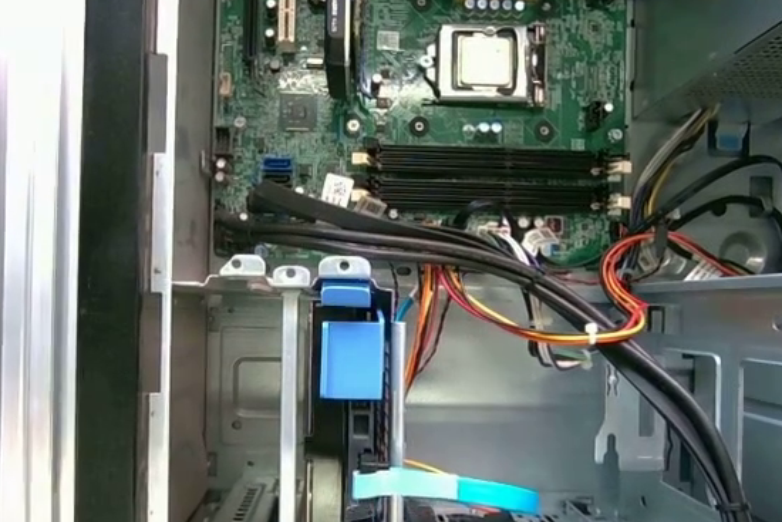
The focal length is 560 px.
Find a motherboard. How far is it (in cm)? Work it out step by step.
Pixel: (415, 90)
Edge pixels: (216, 104), (624, 112)
Size in pixels = sqrt((624 - 216)^2 + (112 - 104)^2) = 408 px
True size: about 24.4 cm
Depth = focal length * true size / size in pixels = 560 * 24.4 / 408 = 33.5 cm
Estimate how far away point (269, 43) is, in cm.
32.5
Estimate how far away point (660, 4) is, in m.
0.32
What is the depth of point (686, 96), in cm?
30.9
